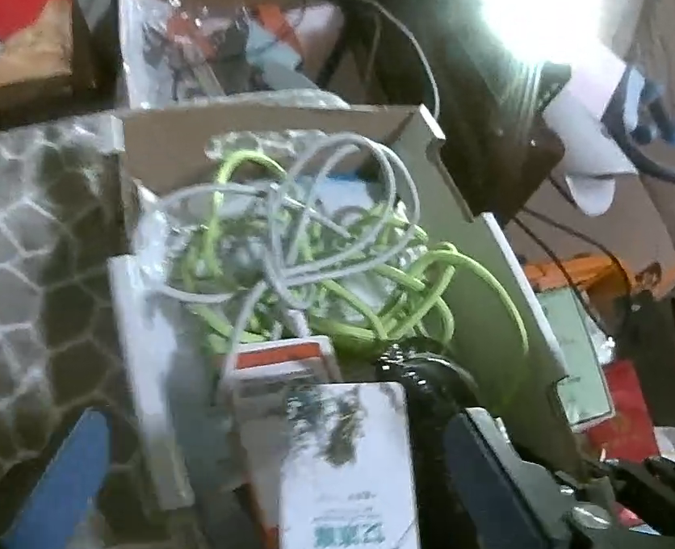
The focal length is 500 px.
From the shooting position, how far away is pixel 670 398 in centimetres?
43.3

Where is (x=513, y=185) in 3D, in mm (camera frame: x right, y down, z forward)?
(193, -96, 515)

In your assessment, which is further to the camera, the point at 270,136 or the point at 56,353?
the point at 270,136

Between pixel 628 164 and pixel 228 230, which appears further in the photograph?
pixel 628 164

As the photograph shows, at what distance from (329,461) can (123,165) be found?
15.1 centimetres

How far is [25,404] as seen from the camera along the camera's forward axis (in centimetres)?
18.7

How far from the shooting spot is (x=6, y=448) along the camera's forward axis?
17.4 cm

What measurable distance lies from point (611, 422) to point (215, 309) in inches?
16.00

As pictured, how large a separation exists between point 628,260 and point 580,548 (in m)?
0.830

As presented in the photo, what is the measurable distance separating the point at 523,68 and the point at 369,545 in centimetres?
45.9

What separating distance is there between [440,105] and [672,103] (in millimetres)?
1033

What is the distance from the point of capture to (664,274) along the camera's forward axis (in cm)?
78.1

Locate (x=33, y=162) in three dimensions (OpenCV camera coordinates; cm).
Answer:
(-17.5, -6.7, 24.6)

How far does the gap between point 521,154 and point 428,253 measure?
308 mm

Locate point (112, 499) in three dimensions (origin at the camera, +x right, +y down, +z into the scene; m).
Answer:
(-0.094, 0.097, 0.182)

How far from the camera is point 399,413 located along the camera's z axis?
0.571 feet

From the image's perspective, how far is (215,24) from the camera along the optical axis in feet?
2.032

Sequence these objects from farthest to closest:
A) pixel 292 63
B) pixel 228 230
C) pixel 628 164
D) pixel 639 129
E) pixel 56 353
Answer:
1. pixel 639 129
2. pixel 628 164
3. pixel 292 63
4. pixel 228 230
5. pixel 56 353

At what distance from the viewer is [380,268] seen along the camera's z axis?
22.8cm

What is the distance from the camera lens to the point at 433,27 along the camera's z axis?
0.565 m

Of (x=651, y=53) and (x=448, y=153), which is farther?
(x=651, y=53)

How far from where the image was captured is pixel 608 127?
930mm

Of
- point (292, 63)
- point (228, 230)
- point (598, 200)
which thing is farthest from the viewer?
point (598, 200)
